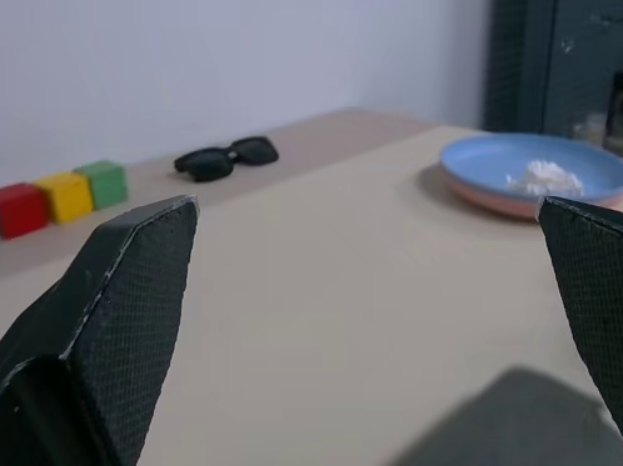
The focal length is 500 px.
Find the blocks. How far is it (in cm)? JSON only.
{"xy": [56, 196], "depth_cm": 48.7}
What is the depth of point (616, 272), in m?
0.076
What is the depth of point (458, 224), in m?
0.458
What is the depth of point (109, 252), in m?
0.071
